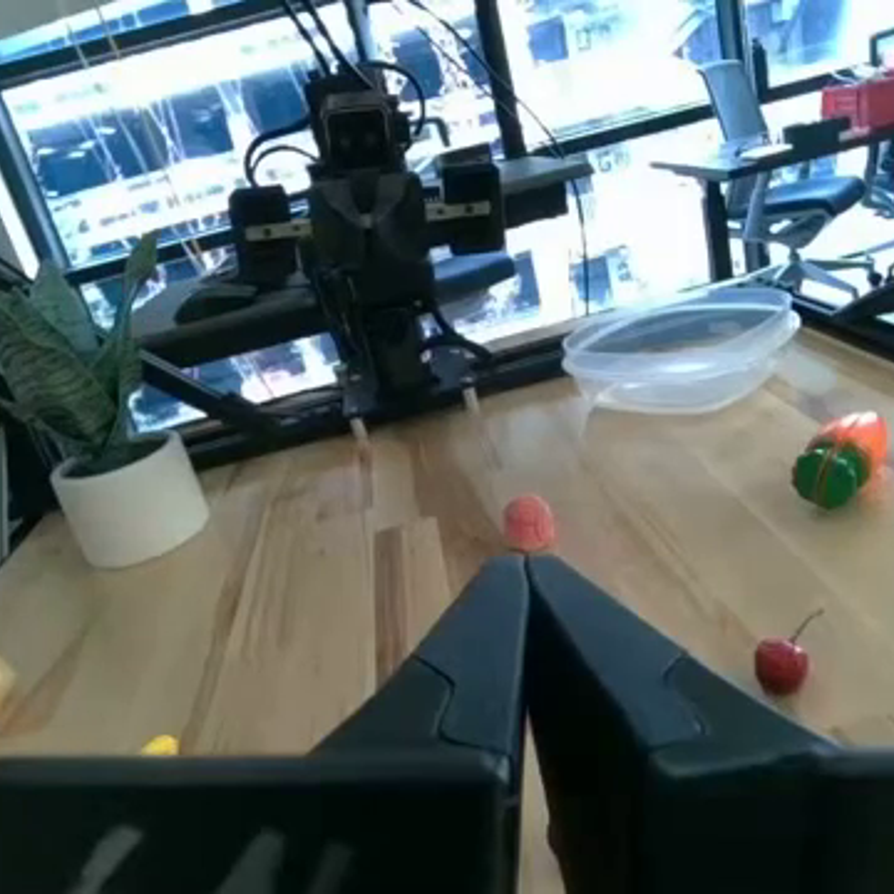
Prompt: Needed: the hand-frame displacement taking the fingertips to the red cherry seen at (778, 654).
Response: 12.6 cm to the right, 14.0 cm down, 18.9 cm forward

